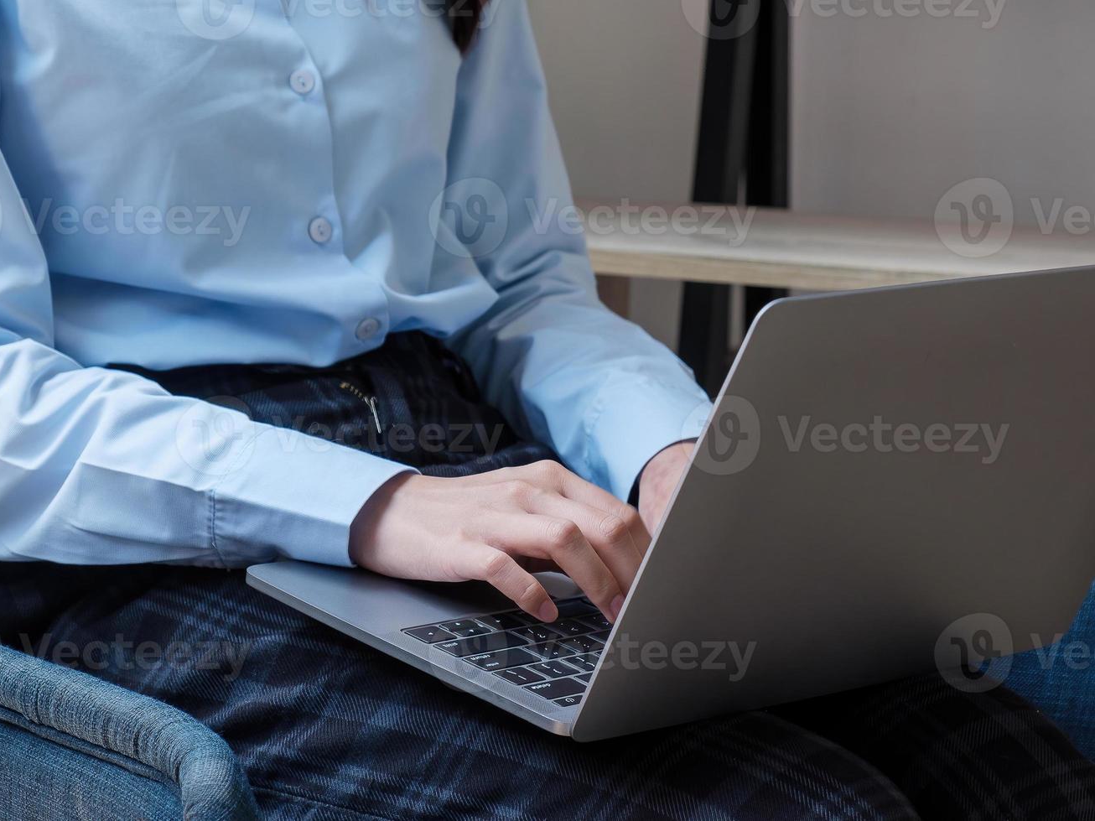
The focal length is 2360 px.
Question: Give me the direct distance from the silver laptop at (849, 507) to the laptop keyboard at (529, 647).
Options: 16.2 centimeters | 33.8 centimeters | 7.7 centimeters | 70.8 centimeters
Answer: 16.2 centimeters

Question: What's the depth to the silver laptop?
Options: 374.4 centimeters | 189.0 centimeters | 95.4 centimeters
Answer: 95.4 centimeters

